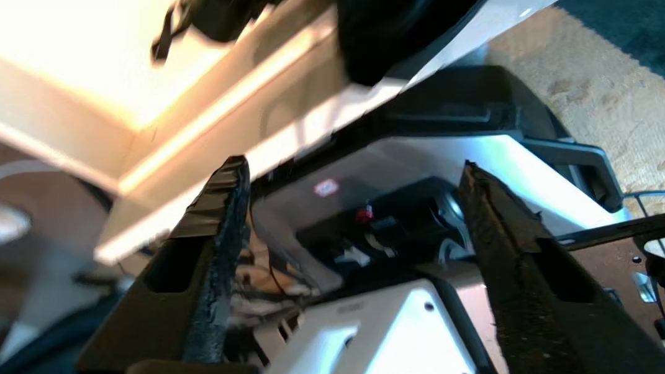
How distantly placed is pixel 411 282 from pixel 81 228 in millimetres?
1103

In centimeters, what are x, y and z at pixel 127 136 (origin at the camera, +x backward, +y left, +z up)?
(-38.7, 20.3, 5.0)

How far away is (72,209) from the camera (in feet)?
3.520

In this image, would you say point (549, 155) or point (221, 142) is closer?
point (221, 142)

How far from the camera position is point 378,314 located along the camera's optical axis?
1.378 feet

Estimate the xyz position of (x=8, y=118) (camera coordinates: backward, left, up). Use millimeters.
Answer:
(-315, 264, 55)

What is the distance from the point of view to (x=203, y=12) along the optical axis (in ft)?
0.843

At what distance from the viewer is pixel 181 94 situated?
353mm

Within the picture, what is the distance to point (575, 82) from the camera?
675 millimetres

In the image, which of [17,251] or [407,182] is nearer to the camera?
[407,182]

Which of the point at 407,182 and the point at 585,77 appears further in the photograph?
the point at 585,77

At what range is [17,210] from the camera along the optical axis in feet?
3.579

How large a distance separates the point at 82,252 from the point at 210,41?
1284 mm

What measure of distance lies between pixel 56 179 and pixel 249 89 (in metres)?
0.912

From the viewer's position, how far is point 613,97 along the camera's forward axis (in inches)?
27.15

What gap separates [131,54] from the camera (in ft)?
1.041

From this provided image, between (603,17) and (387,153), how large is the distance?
39.2cm

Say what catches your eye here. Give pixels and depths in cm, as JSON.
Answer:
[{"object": "umbrella", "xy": [392, 18], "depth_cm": 17.3}]
